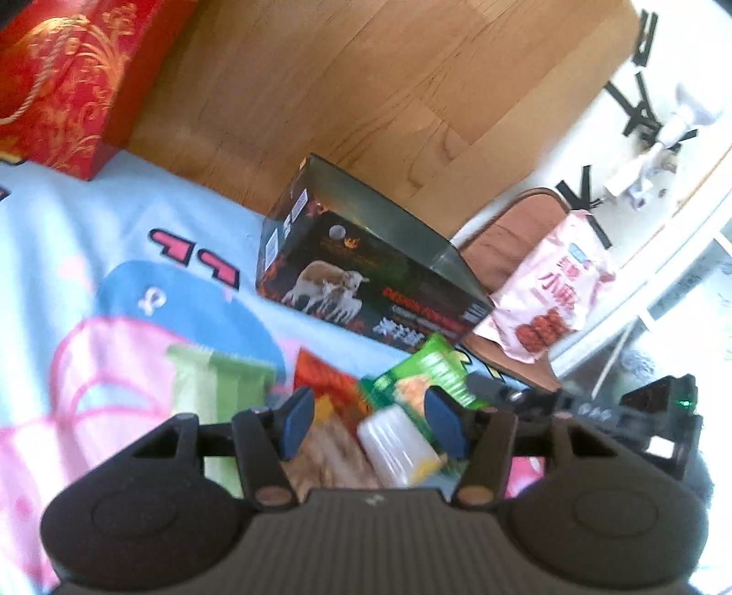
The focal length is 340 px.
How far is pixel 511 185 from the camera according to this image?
389mm

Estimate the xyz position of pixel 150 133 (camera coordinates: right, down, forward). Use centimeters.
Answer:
(-22.2, -17.9, 24.8)

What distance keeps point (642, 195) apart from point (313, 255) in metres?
0.477

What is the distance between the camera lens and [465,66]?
0.268 m

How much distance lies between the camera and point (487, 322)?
0.472m

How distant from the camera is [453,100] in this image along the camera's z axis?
0.975 feet

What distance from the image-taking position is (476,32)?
23.9 centimetres

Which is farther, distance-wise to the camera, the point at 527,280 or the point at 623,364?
the point at 623,364

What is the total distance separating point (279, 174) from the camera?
33.2 centimetres

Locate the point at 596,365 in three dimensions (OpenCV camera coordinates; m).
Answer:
(0.496, 0.115, 0.637)

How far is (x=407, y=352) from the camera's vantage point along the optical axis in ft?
1.045

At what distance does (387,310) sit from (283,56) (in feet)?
0.843

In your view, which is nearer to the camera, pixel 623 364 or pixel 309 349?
pixel 309 349

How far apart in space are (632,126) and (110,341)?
0.640m

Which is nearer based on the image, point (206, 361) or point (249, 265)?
point (206, 361)

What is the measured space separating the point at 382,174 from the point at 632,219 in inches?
19.73

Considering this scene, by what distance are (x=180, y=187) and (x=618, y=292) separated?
2.582 feet

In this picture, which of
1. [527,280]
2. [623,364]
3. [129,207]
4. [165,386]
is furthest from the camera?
[623,364]

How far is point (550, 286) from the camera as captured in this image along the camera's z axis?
418 millimetres

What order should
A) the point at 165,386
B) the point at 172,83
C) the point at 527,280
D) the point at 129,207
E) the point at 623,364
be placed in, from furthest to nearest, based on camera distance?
1. the point at 623,364
2. the point at 527,280
3. the point at 172,83
4. the point at 129,207
5. the point at 165,386

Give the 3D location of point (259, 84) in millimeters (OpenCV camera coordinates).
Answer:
(-110, -219, 257)

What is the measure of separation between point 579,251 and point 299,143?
373 millimetres

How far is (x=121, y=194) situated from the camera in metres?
0.196
